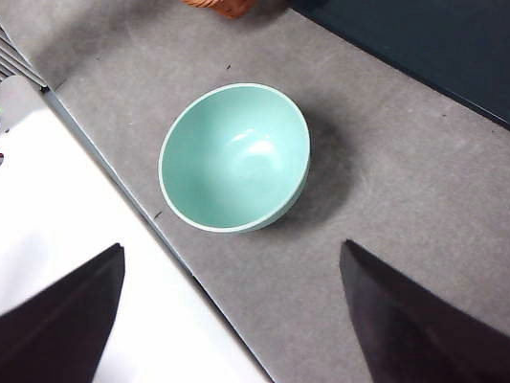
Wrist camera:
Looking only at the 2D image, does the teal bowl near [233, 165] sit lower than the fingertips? No.
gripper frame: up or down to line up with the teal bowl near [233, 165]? Down.
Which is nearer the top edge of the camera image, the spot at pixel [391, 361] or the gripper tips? The gripper tips.
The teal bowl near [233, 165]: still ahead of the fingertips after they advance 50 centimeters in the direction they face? No.
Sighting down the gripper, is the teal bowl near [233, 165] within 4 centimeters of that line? No.
